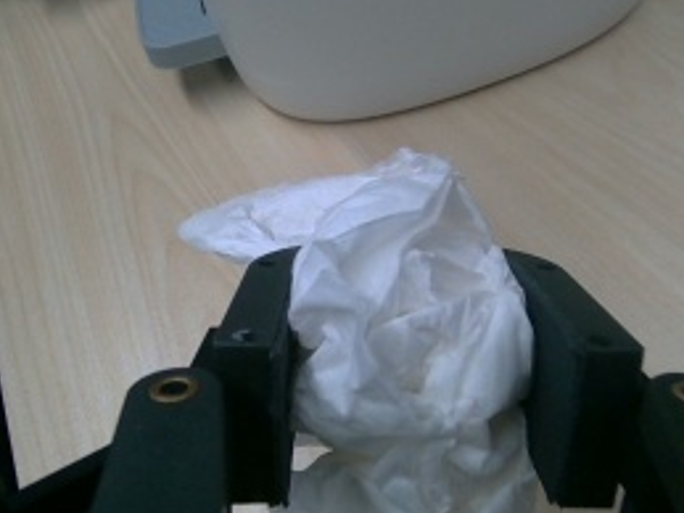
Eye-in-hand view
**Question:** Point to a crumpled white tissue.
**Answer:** (405,318)

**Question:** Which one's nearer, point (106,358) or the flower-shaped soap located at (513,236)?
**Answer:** not in the image

